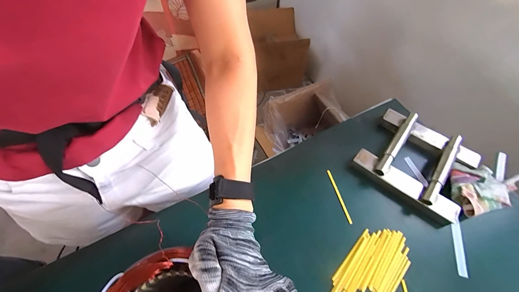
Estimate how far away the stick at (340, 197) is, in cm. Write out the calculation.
Edges: (327, 169), (351, 224)
True size ~ 11.7 cm
Size in the image = sqrt((351 - 327)**2 + (224 - 169)**2) = 60 px
Focal length ~ 240 px
Distance = focal length * true size / size in the image = 240 * 11.7 / 60 = 46.8 cm
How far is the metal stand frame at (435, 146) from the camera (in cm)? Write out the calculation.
Edges: (357, 153), (458, 218)
True size ~ 24.6 cm
Size in the image = sqrt((458 - 357)**2 + (218 - 153)**2) = 120 px
Distance = focal length * true size / size in the image = 240 * 24.6 / 120 = 49.2 cm
